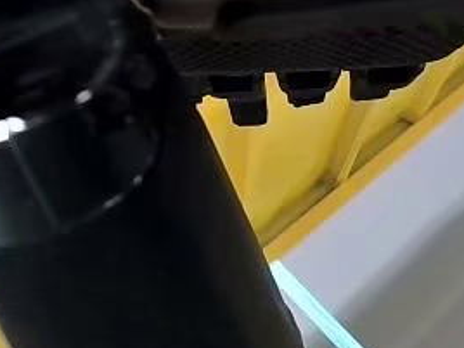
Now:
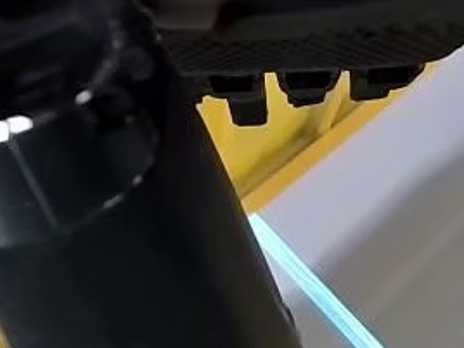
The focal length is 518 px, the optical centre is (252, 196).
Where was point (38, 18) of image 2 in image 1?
on the gripper
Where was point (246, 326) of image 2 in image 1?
on the gripper
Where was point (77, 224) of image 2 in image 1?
on the gripper
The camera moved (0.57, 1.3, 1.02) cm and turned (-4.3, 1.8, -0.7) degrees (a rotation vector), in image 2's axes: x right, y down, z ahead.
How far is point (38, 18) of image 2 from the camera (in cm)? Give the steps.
Same point in image 1: it moves with the camera, so can't triangulate
Estimated depth ≈ 5.6 cm
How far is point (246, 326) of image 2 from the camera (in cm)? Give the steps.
Same point in image 1: it moves with the camera, so can't triangulate
Estimated depth ≈ 6.8 cm
